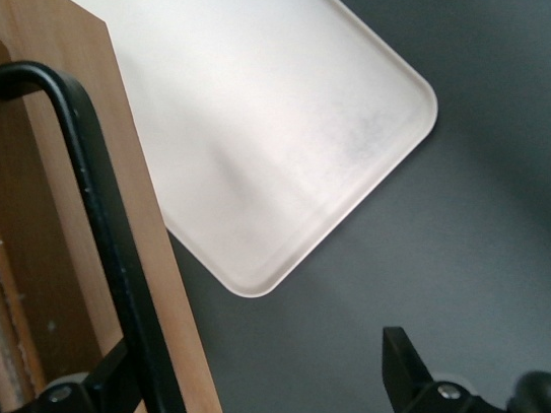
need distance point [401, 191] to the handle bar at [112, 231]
Estimated: 11.8 inches.

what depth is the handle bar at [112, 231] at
4.8 inches from the camera.

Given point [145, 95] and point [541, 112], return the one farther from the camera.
It would be point [145, 95].

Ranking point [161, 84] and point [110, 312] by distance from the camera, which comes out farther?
It would be point [161, 84].

